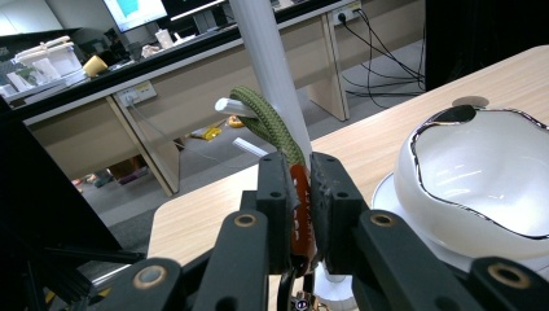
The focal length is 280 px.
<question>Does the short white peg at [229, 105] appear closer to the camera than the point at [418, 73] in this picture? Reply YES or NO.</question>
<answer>YES</answer>
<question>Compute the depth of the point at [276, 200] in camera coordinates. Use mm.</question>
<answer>around 77mm</answer>
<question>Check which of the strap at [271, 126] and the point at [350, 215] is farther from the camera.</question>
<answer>the strap at [271, 126]</answer>
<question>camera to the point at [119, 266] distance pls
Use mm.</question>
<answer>around 1264mm</answer>
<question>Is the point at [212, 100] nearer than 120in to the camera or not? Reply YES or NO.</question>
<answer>YES</answer>
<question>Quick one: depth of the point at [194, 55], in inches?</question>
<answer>around 47.7in</answer>
